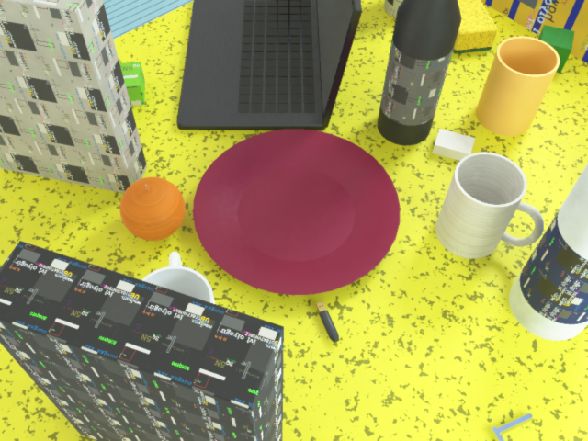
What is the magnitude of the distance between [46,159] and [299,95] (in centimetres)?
36.3

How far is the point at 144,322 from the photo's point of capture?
1.305 feet

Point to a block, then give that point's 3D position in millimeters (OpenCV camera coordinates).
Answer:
(453, 144), at (216, -103, 845)

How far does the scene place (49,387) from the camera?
504 millimetres

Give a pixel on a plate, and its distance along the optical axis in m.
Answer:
(296,211), 0.791 m

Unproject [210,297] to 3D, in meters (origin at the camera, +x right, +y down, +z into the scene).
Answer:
(-0.085, 0.078, 0.627)

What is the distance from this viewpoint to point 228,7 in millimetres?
1023

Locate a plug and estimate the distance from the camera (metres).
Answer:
(327, 322), 0.693 metres

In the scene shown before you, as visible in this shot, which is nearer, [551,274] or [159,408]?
[159,408]

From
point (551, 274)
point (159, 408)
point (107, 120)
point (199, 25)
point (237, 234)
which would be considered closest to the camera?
point (159, 408)

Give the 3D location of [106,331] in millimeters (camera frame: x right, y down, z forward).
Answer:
(-121, 71, 393)

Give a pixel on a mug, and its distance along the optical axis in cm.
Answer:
[480, 220], 69.7 cm

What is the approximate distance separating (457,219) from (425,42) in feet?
0.684

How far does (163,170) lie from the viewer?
832mm

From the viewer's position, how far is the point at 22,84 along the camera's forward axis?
678 millimetres

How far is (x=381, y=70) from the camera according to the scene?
3.139ft

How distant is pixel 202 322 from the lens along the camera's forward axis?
1.308 ft

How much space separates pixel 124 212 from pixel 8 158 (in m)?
0.207

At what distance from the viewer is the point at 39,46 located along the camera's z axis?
2.048ft

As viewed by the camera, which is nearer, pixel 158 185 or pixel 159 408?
pixel 159 408

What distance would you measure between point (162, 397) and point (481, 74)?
743mm
